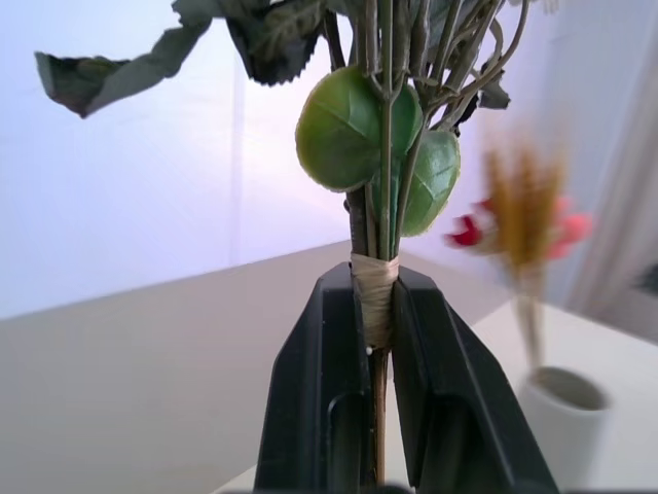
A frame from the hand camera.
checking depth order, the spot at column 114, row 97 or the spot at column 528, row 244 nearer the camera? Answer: It's the spot at column 114, row 97.
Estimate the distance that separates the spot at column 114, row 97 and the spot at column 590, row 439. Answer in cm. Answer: About 33.5 cm.
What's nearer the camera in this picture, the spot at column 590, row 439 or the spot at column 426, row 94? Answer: Closer: the spot at column 426, row 94
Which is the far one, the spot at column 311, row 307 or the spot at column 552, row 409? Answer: I'd go with the spot at column 552, row 409.
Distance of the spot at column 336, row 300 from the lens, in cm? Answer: It's 8.0 cm away.
